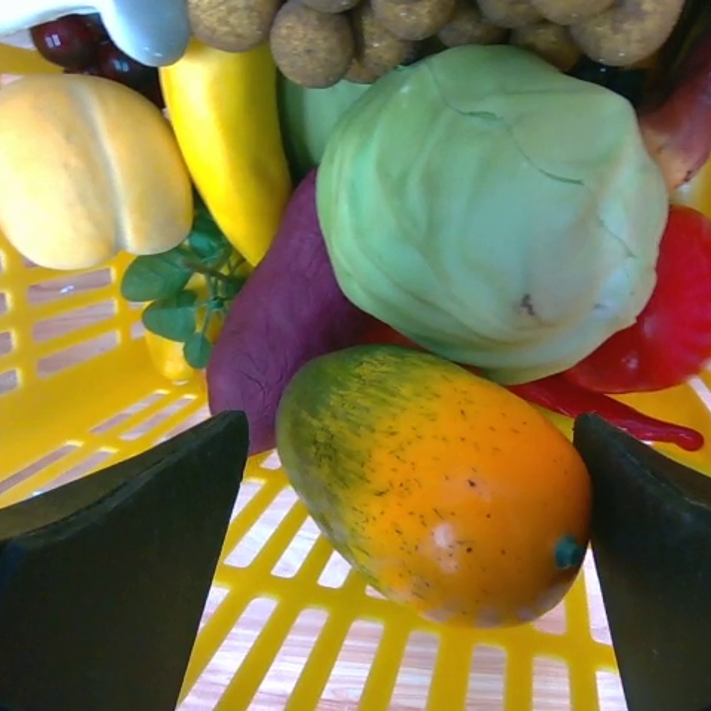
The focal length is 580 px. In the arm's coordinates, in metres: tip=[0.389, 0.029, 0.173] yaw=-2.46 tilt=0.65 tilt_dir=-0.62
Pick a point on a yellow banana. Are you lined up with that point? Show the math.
Yellow banana: at (231, 125)
Going straight down, the gripper lands at: (407, 427)
Offset right in the image ≈ -0.065 m
Offset up in the image ≈ 0.081 m
Image right, in the arm's axes = (cos(yaw), sin(yaw)) = (cos(-2.46), sin(-2.46)) = (-0.777, -0.630)
Image up, in the arm's axes = (-sin(yaw), cos(yaw)) = (0.630, -0.777)
Move = offset right × image right + offset up × image up = -0.065 × (-0.777, -0.630) + 0.081 × (0.630, -0.777) = (0.102, -0.022) m
New position = tip + move = (0.389, 0.029) + (0.102, -0.022) = (0.491, 0.007) m
Length of the move = √(0.102² + (-0.022)²) = 0.104 m
Lined up (within 0.02 m)? 0.104 ≥ 0.02, so no
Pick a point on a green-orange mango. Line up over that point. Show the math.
Green-orange mango: at (437, 480)
Going straight down, the gripper lands at: (407, 427)
Offset right in the image ≈ 0.015 m
Offset up in the image ≈ 0.004 m
Image right, in the arm's axes = (cos(yaw), sin(yaw)) = (cos(-2.46), sin(-2.46)) = (-0.777, -0.630)
Image up, in the arm's axes = (-sin(yaw), cos(yaw)) = (0.630, -0.777)
Move = offset right × image right + offset up × image up = 0.015 × (-0.777, -0.630) + 0.004 × (0.630, -0.777) = (-0.009, -0.013) m
New position = tip + move = (0.389, 0.029) + (-0.009, -0.013) = (0.380, 0.016) m
Length of the move = √((-0.009)² + (-0.013)²) = 0.016 m
Lined up to begin with (within 0.02 m)? 0.016 < 0.02, so yes
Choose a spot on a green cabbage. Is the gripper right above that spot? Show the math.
Green cabbage: at (489, 200)
Going straight down, the gripper lands at: (407, 427)
Offset right in the image ≈ 0.021 m
Offset up in the image ≈ 0.056 m
Image right, in the arm's axes = (cos(yaw), sin(yaw)) = (cos(-2.46), sin(-2.46)) = (-0.777, -0.630)
Image up, in the arm's axes = (-sin(yaw), cos(yaw)) = (0.630, -0.777)
Move = offset right × image right + offset up × image up = 0.021 × (-0.777, -0.630) + 0.056 × (0.630, -0.777) = (0.019, -0.057) m
New position = tip + move = (0.389, 0.029) + (0.019, -0.057) = (0.408, -0.028) m
Length of the move = √(0.019² + (-0.057)²) = 0.060 m
Lined up (within 0.02 m)? 0.060 ≥ 0.02, so no
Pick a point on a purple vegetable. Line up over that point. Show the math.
Purple vegetable: at (276, 317)
Going straight down, the gripper lands at: (407, 427)
Offset right in the image ≈ -0.056 m
Offset up in the image ≈ 0.020 m
Image right, in the arm's axes = (cos(yaw), sin(yaw)) = (cos(-2.46), sin(-2.46)) = (-0.777, -0.630)
Image up, in the arm's axes = (-sin(yaw), cos(yaw)) = (0.630, -0.777)
Move = offset right × image right + offset up × image up = -0.056 × (-0.777, -0.630) + 0.020 × (0.630, -0.777) = (0.056, 0.020) m
New position = tip + move = (0.389, 0.029) + (0.056, 0.020) = (0.445, 0.049) m
Length of the move = √(0.056² + 0.020²) = 0.059 m
Lined up to begin with (within 0.02 m)? 0.059 ≥ 0.02, so no
